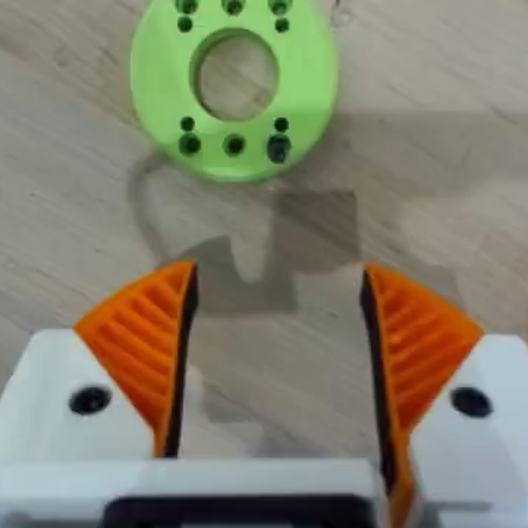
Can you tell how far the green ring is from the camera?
Roughly 22.2 centimetres

